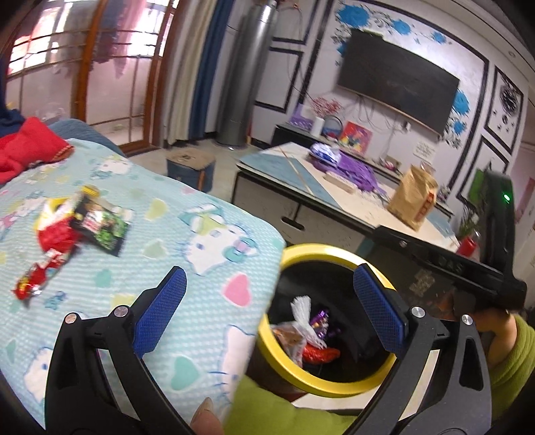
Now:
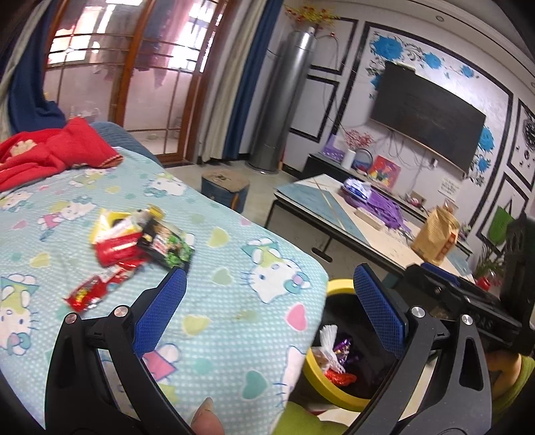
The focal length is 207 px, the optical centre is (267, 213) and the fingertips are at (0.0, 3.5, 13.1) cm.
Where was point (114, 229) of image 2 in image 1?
[54, 215]
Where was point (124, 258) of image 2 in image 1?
[61, 242]
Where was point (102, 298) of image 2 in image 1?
[42, 284]
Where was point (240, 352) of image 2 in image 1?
[166, 334]
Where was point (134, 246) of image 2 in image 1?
[70, 228]
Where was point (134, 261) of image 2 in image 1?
[69, 244]
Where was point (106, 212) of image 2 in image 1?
[49, 200]
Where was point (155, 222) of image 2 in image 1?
[87, 199]
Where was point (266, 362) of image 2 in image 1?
[198, 346]
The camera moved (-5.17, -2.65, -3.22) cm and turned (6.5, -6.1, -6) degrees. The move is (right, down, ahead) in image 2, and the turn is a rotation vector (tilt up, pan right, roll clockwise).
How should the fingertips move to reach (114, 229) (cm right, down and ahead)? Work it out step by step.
In image 1: (54, 215)
Lens distortion: too large to triangulate
Depth ≈ 21.2 cm
Right of the camera ≈ -19.8 cm
Down from the camera ≈ 2.0 cm
From the fingertips = (right, down, depth) - fingertips = (-19.8, 2.0, 21.2) - (0.0, 3.5, 13.1) = (-19.8, -1.5, 8.1) cm
Between the fingers? no
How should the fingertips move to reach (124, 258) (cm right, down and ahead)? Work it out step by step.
In image 1: (61, 242)
Lens distortion: too large to triangulate
Depth ≈ 19.6 cm
Right of the camera ≈ -16.8 cm
Down from the camera ≈ 5.3 cm
From the fingertips = (right, down, depth) - fingertips = (-16.8, 5.3, 19.6) - (0.0, 3.5, 13.1) = (-16.8, 1.8, 6.5) cm
Between the fingers? no
